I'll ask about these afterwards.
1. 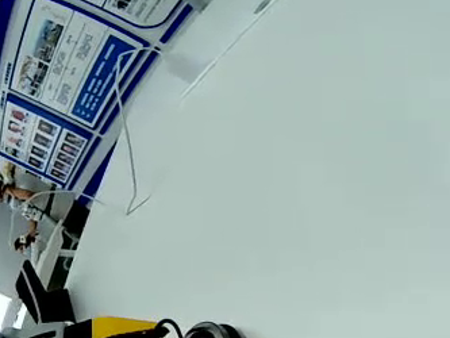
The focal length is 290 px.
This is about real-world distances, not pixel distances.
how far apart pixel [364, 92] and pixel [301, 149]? The distance is about 56 mm.
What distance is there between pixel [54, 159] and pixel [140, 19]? Close to 2022 mm.
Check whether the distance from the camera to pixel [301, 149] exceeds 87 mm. Yes
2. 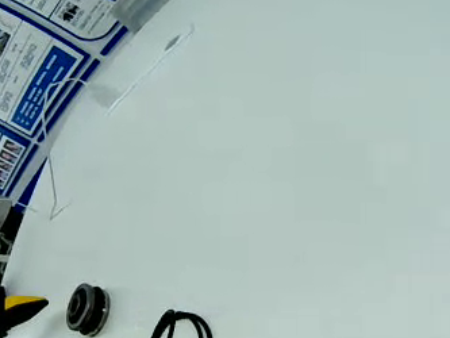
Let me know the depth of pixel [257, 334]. I'd estimate 110 mm.
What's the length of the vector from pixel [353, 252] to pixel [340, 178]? Around 36 mm, point to point.
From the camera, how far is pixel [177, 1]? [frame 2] It's 755 mm away.
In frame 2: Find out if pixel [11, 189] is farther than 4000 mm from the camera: No
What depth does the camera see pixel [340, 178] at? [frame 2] The depth is 130 mm.
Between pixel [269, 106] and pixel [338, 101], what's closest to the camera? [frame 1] Pixel [338, 101] is closer.
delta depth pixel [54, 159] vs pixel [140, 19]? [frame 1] by 1032 mm
